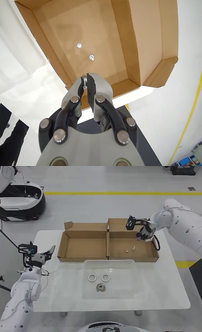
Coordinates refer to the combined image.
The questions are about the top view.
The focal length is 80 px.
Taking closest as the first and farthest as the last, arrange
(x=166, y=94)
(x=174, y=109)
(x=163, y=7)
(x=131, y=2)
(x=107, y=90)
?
(x=107, y=90) < (x=131, y=2) < (x=163, y=7) < (x=166, y=94) < (x=174, y=109)

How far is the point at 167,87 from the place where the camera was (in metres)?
1.45

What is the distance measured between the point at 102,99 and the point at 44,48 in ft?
0.64

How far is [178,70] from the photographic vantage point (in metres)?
1.31

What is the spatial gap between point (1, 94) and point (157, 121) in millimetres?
2359

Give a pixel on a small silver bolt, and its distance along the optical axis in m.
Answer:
[84,80], 0.124 m

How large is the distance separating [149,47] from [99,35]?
0.16m

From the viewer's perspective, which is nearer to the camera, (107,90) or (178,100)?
(107,90)

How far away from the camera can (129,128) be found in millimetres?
71

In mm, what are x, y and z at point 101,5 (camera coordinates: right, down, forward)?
(1, -210, 209)

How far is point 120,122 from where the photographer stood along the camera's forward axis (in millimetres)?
69

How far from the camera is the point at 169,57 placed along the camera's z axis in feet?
1.23

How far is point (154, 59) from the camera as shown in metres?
0.32

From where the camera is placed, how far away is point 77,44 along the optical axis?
0.778 feet

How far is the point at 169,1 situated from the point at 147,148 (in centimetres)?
92.8

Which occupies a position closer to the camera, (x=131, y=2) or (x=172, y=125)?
(x=131, y=2)

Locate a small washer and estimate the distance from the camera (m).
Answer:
(79, 45), 0.242 m

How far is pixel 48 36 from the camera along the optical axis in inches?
8.30

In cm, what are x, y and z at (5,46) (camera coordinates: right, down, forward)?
(-27.3, -10.4, 19.8)
